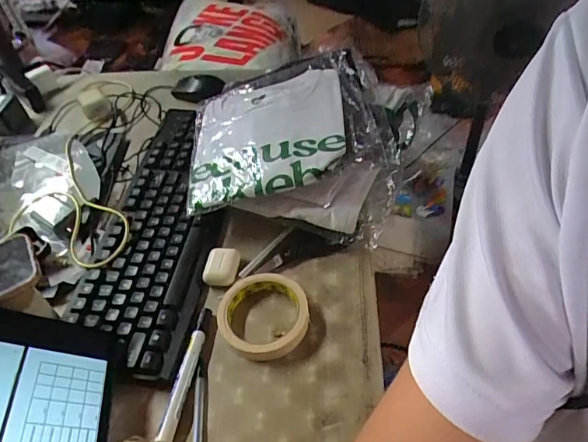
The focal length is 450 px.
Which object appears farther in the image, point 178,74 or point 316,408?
point 178,74

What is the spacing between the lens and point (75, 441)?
365mm

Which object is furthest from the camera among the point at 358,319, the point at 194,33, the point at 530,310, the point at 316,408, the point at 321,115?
the point at 194,33

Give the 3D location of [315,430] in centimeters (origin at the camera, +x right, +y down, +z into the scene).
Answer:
(1.9, 18.8, 40.3)

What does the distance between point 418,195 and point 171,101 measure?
3.443ft

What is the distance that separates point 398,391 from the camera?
0.259 m

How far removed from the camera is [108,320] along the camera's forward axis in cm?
47.7

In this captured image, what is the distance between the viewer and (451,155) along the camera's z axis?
1680mm

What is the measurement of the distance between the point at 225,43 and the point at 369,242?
0.657 m

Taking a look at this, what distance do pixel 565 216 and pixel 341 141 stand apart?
379 millimetres

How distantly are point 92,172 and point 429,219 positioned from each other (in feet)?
3.806

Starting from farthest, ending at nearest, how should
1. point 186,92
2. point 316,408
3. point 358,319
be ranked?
1. point 186,92
2. point 358,319
3. point 316,408

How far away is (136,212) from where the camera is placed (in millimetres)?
585

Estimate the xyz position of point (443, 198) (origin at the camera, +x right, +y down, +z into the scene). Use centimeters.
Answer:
(53.3, -7.9, 159.9)

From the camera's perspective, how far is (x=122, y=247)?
1.787 ft

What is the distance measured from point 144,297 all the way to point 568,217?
42.7 cm

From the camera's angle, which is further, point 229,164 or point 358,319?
point 229,164

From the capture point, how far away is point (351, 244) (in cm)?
52.5

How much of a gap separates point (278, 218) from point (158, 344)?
0.655 feet

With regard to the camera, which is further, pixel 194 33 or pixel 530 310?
pixel 194 33

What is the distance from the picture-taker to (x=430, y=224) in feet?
4.968

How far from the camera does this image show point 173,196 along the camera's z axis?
60.1 cm

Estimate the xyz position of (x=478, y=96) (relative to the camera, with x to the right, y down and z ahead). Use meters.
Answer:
(0.570, -0.383, 1.386)
